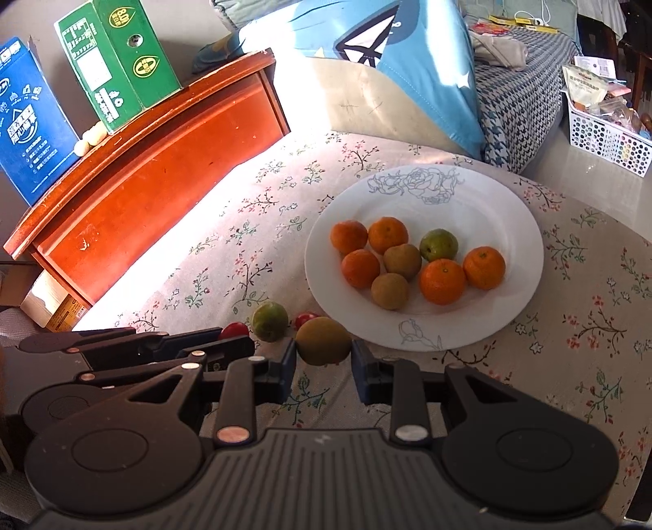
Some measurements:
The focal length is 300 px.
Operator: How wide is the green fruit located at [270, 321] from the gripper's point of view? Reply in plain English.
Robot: Roughly 1.1 inches.
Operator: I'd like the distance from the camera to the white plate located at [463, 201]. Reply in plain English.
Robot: Its depth is about 10.2 inches.
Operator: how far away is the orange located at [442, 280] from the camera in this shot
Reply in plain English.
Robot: Around 7.6 inches.
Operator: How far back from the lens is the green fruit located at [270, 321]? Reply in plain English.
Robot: I'd say 8.8 inches.
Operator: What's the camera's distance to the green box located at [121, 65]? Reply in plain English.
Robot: Roughly 9.7 inches.
